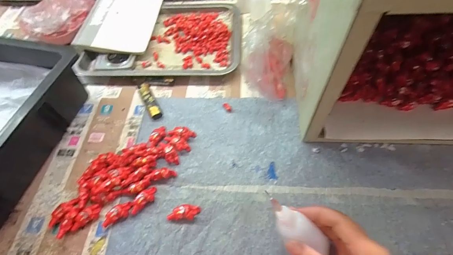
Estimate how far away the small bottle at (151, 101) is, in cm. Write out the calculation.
Edge pixels: (140, 84), (158, 119)
True size ≈ 6.7 cm
Size in the image = √((158 - 140)² + (119 - 84)²) = 39 px
Focal length ≈ 250 px
Depth = focal length · true size / size in the image = 250 · 6.7 / 39 = 42.9 cm
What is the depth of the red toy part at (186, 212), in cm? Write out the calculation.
Edge pixels: (169, 214), (200, 212)
True size ≈ 4.0 cm
Size in the image = √((200 - 169)² + (214 - 212)²) = 31 px
Depth = focal length · true size / size in the image = 250 · 4.0 / 31 = 32.3 cm
